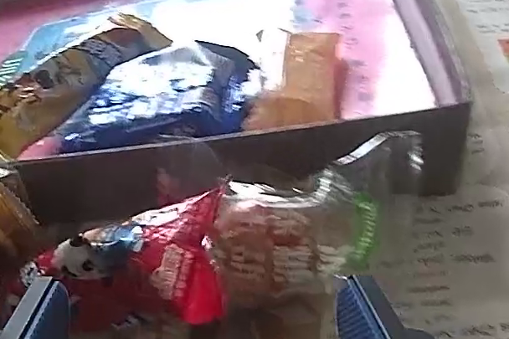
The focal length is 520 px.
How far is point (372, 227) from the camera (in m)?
0.134
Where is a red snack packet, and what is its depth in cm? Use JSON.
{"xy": [150, 265], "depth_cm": 12.0}
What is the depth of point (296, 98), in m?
0.179
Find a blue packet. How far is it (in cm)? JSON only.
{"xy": [182, 91], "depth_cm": 19.0}
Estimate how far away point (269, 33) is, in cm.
21.4
